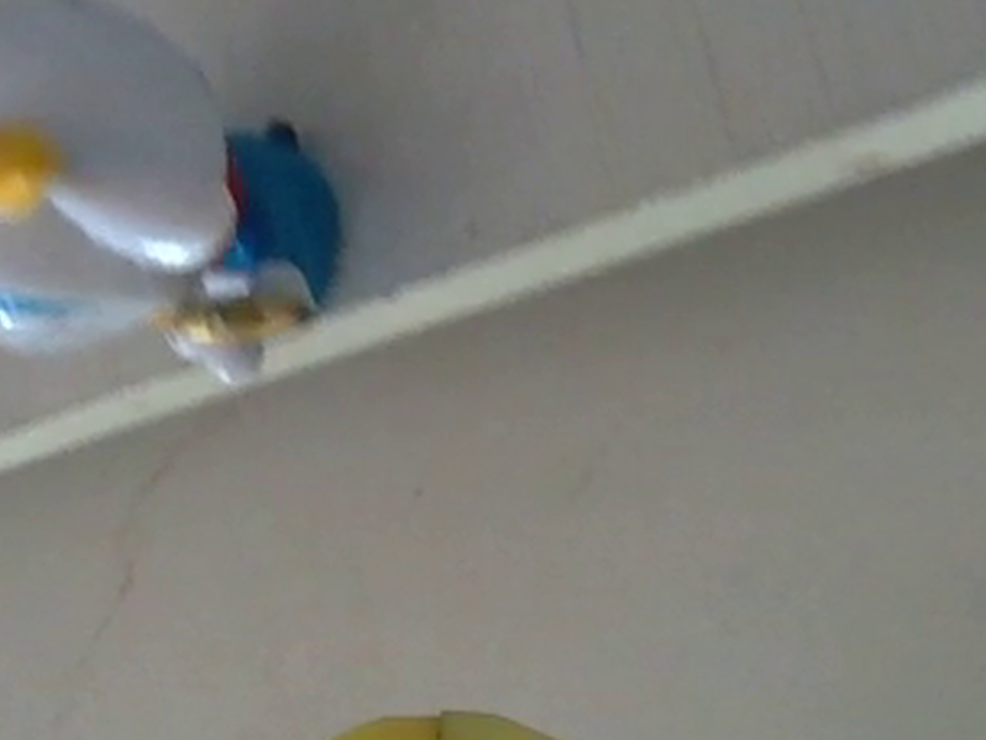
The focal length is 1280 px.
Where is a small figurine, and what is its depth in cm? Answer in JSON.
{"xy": [59, 192], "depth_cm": 9.1}
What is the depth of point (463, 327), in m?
0.190
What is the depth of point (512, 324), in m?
0.185
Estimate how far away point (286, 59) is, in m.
0.127
